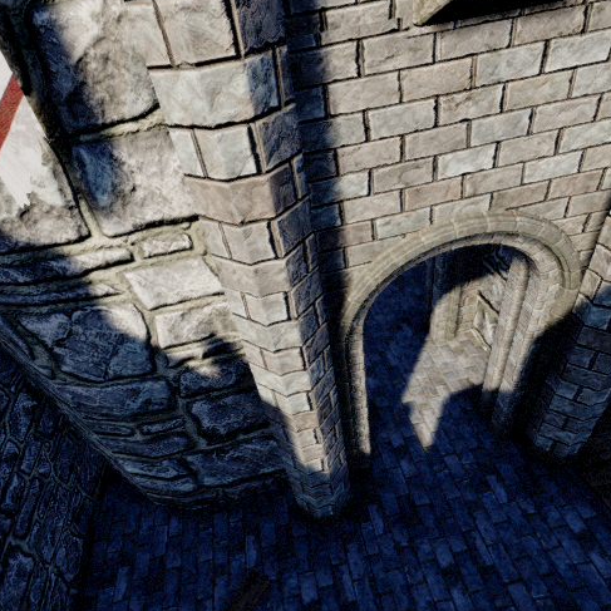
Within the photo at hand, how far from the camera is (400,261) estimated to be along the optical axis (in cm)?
306

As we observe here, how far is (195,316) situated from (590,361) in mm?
3628

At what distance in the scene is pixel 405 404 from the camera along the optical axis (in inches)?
227

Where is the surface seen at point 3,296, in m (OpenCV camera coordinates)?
(-2.20, -0.05, 2.98)

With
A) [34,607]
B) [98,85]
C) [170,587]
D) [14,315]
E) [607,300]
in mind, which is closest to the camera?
[98,85]

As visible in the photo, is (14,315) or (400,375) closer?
(14,315)

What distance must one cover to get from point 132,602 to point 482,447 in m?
4.51

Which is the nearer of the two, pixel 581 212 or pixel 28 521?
pixel 581 212

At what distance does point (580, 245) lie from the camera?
11.2 feet

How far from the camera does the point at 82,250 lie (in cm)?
276

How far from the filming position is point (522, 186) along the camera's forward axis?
299cm

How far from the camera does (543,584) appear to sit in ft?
12.5

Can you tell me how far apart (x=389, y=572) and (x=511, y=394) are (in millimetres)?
2398

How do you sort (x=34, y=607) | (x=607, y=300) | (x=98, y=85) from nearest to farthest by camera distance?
(x=98, y=85), (x=607, y=300), (x=34, y=607)

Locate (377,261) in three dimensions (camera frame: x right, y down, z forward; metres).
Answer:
(0.56, -0.33, 3.13)

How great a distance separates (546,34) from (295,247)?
1.91 meters

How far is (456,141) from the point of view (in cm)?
271

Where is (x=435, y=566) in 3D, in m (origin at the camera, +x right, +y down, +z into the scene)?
(1.39, 2.79, 4.07)

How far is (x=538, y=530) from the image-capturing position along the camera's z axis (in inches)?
165

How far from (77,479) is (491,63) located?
590 cm

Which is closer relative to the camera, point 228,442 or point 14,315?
point 14,315

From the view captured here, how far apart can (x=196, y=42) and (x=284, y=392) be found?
87.2 inches

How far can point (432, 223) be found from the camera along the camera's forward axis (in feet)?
9.99
